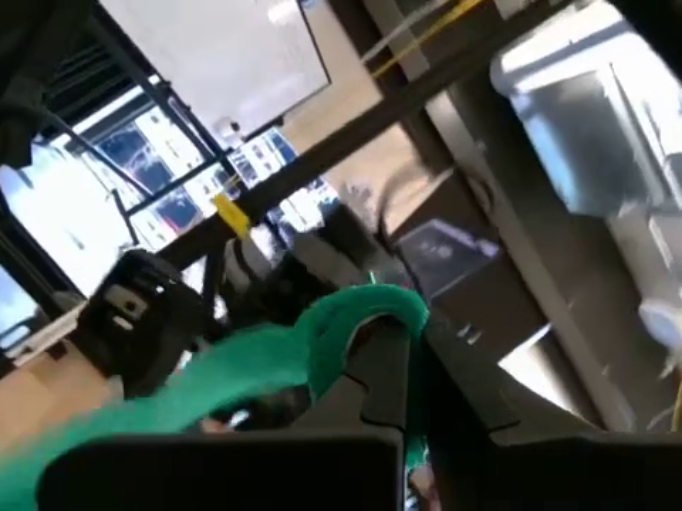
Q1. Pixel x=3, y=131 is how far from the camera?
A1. Around 0.571 meters

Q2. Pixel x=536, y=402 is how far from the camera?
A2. Around 0.064 meters

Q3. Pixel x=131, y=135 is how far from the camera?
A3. Around 2.990 meters

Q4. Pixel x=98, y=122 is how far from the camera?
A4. Around 2.812 meters

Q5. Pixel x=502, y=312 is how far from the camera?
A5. Around 3.546 meters

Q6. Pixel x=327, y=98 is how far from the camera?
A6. Around 3.161 meters

